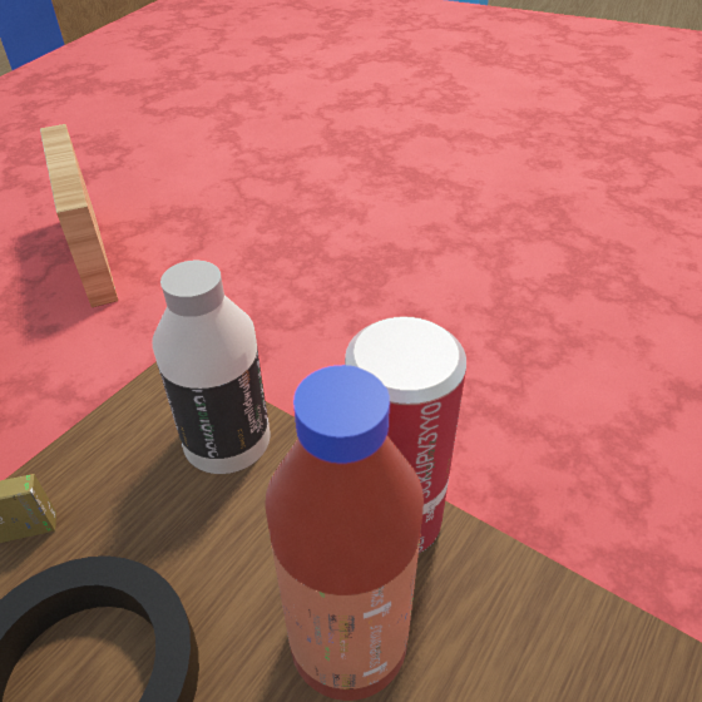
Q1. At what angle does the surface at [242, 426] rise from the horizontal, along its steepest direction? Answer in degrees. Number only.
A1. 90

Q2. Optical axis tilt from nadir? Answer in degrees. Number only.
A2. 46

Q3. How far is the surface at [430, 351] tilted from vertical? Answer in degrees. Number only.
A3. 90

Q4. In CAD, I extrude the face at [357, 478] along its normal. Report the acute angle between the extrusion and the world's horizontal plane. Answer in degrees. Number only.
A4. 25

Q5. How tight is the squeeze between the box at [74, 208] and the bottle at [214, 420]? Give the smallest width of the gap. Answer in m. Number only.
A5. 0.148

